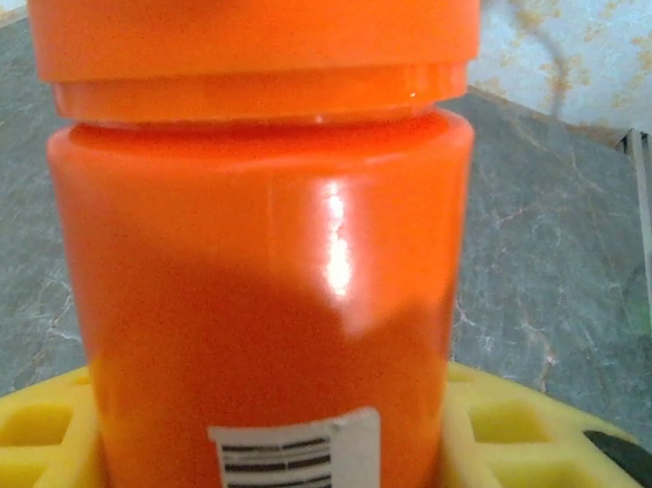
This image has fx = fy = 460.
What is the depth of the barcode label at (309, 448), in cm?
5.9
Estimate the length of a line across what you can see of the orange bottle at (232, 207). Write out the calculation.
Physical size ≈ 5.0 cm
Edge pixels: (59, 207), (463, 207)
Size in the image = 463 - 59 = 404 px
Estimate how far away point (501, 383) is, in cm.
7.4
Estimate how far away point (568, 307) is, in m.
0.367
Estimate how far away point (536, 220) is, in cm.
43.3
